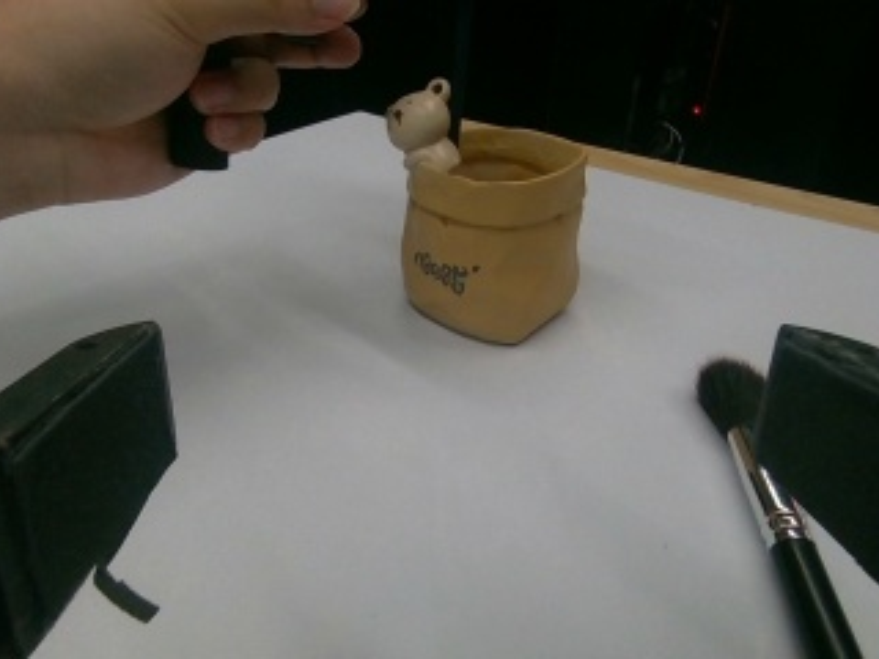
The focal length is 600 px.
Q: In an upside-down mirrored copy of this picture, flipped only top to bottom, which half holds the handle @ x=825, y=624: left or right?
a: left b: right
A: b
Q: To push the handle away from the tan fabric-look cup, which side of the handle does my hand go on, right or left, from the camera's view?
a: left b: right
A: a
Q: Starting at the camera, which would the arm touch after the longer straight move, the handle or the tan fabric-look cup?
a: the tan fabric-look cup b: the handle
A: a
